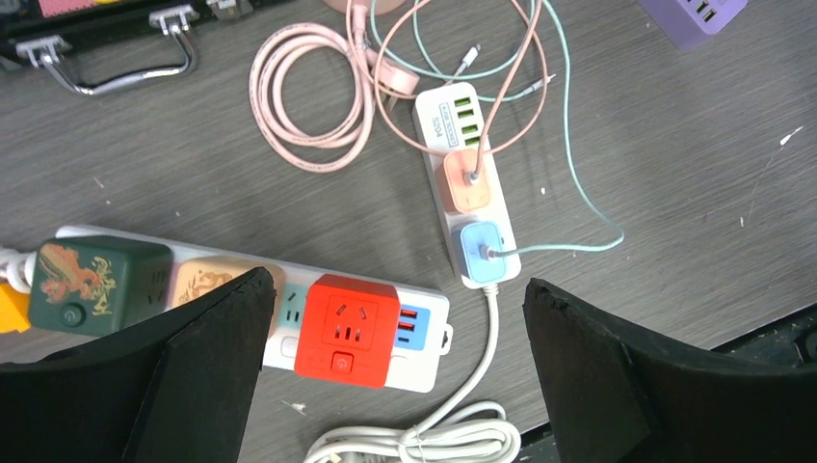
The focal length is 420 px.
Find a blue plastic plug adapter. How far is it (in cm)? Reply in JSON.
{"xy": [478, 236], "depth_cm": 28.3}
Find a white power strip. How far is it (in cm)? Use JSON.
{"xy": [418, 349], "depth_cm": 32.4}
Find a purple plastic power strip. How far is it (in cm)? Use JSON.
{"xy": [690, 19], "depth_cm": 33.6}
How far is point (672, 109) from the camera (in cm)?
36.6
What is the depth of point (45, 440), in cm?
5.7
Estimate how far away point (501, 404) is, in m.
0.361
